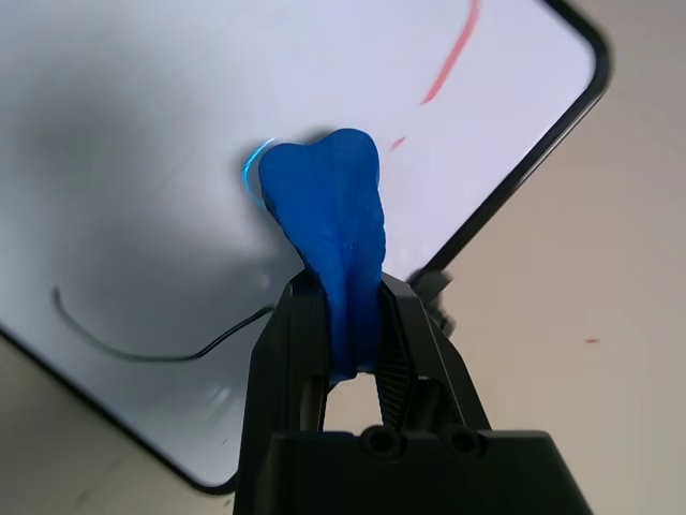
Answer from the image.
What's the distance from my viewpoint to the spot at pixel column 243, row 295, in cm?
16.9 cm
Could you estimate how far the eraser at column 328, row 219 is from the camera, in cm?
12.0 cm
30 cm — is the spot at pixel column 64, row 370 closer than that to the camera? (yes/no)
Yes
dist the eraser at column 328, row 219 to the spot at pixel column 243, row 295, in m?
0.065 m
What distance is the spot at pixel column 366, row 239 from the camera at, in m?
0.121 m
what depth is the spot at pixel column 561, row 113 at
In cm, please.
16.1 cm
